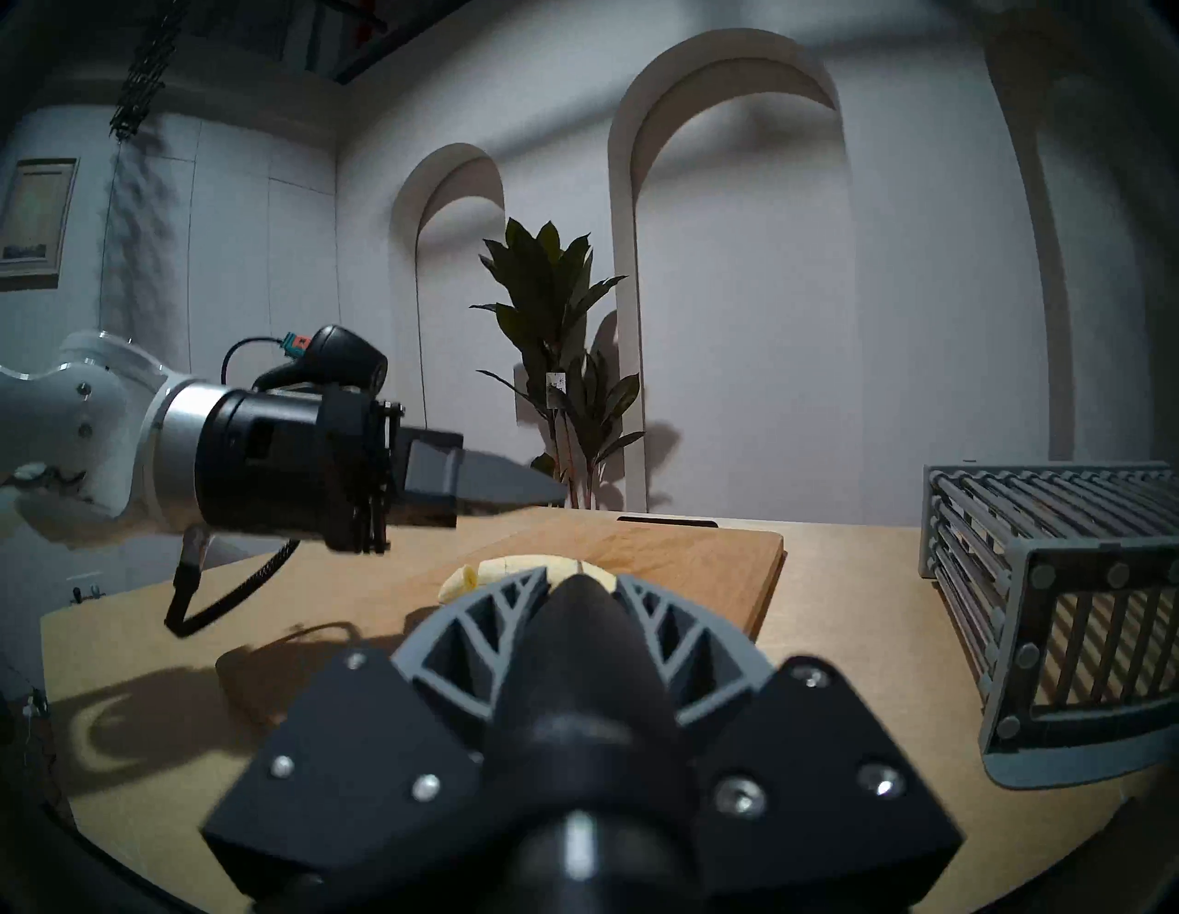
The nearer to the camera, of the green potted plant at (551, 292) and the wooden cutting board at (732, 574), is the wooden cutting board.
